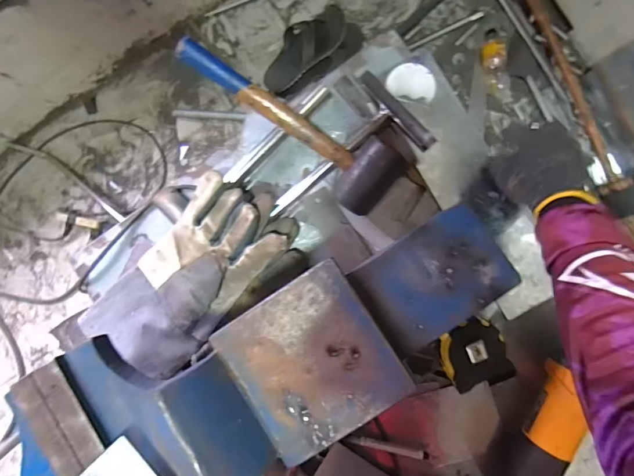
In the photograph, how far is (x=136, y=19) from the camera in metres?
1.05

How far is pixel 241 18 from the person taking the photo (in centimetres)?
114.7

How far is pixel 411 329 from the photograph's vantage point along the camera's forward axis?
39.7 centimetres

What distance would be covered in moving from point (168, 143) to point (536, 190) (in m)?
1.03

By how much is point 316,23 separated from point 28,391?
1034 millimetres

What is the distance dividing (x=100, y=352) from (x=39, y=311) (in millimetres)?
1084

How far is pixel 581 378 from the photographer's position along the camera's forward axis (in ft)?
1.04

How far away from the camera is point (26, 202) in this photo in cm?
119.4

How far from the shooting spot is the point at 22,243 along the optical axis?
1.21 metres

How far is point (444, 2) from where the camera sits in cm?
108.5

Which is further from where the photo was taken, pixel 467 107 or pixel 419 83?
pixel 467 107

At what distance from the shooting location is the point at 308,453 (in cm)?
38.1

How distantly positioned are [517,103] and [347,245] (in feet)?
2.59

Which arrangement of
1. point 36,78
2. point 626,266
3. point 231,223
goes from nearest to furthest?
point 626,266
point 231,223
point 36,78

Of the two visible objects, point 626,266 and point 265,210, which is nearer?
point 626,266

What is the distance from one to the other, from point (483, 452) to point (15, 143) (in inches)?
55.63

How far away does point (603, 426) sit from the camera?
11.33 inches

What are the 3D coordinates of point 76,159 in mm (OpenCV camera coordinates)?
(-719, -233, 1176)

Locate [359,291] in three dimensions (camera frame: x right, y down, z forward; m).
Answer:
(0.044, 0.056, 0.411)

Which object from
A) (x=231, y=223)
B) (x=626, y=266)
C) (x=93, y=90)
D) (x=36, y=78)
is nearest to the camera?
(x=626, y=266)

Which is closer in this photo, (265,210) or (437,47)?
(265,210)

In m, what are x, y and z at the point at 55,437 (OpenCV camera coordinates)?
(-0.220, 0.167, 0.330)

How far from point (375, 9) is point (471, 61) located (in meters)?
0.30
